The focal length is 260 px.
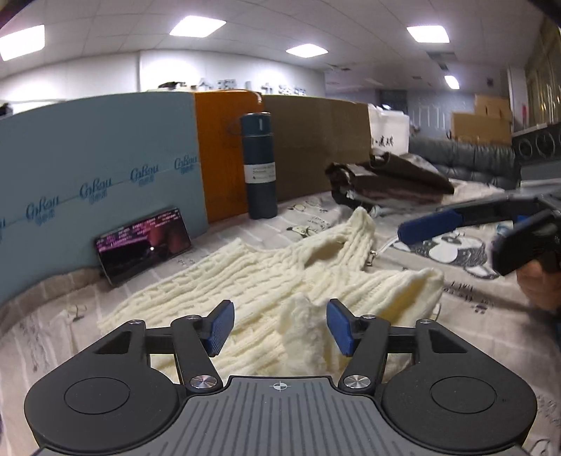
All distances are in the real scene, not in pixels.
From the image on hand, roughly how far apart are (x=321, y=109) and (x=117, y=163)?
0.562 meters

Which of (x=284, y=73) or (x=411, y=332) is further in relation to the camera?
(x=284, y=73)

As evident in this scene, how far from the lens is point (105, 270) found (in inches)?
12.18

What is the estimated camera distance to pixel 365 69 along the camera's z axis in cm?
490.7

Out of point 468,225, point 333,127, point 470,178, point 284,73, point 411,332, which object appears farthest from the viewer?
point 284,73

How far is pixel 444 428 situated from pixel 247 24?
4170 millimetres

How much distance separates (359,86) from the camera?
5.557 metres

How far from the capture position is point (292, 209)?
57.6 centimetres

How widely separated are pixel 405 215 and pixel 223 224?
0.384 meters

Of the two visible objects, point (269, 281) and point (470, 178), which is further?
point (470, 178)

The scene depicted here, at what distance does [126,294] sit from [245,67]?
5158 mm

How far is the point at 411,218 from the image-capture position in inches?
19.38

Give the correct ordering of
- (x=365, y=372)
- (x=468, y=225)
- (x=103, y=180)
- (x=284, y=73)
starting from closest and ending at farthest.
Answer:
(x=365, y=372) → (x=468, y=225) → (x=103, y=180) → (x=284, y=73)

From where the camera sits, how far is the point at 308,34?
3.239 meters

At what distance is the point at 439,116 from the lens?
5.242 metres

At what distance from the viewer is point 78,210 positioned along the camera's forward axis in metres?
0.279

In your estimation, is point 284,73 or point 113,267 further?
point 284,73

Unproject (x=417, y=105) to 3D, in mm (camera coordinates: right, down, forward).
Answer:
(3513, -3590, 5553)

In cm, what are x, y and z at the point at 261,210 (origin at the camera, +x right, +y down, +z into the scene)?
(-4.7, -6.8, 55.7)

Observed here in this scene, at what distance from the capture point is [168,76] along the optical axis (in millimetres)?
3258

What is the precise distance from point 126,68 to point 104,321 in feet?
14.098

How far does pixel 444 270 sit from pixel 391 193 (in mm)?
264

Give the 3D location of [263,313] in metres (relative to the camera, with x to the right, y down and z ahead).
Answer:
(-0.016, 0.057, 0.207)
